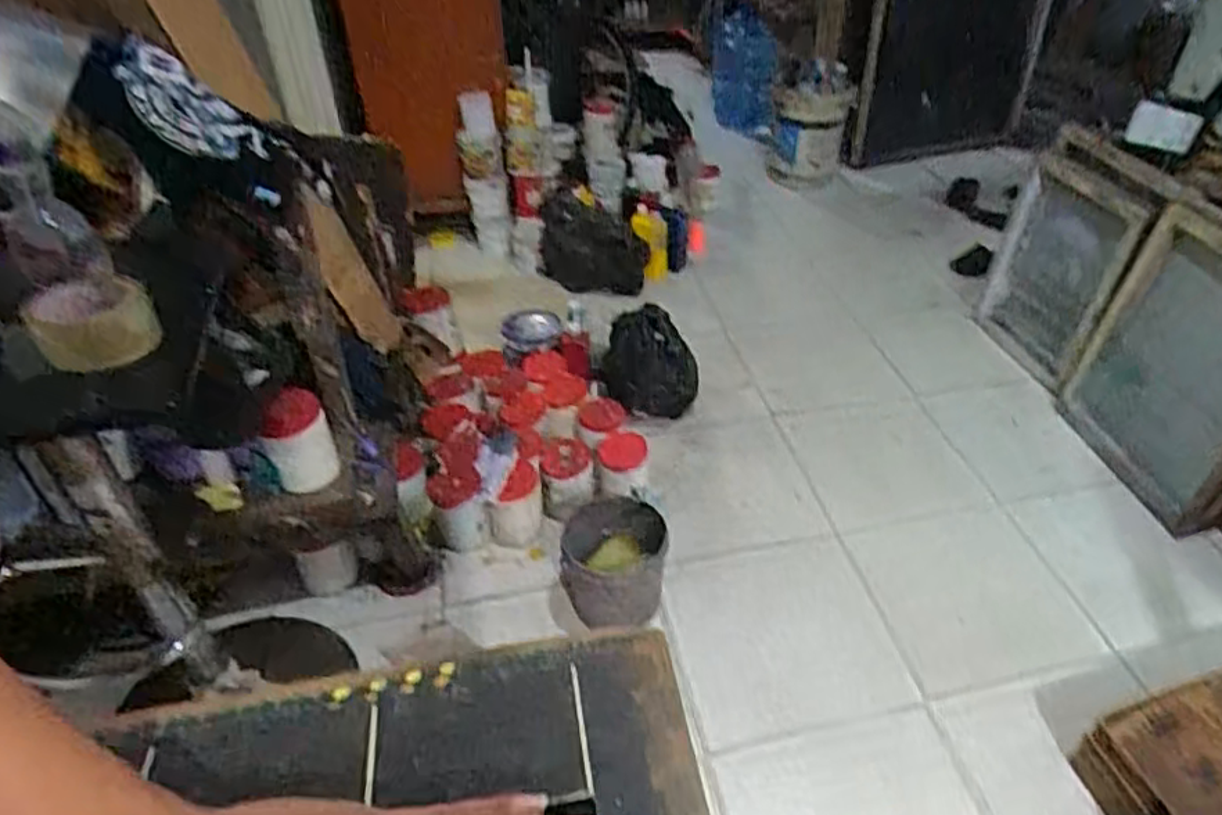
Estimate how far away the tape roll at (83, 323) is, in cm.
77.0
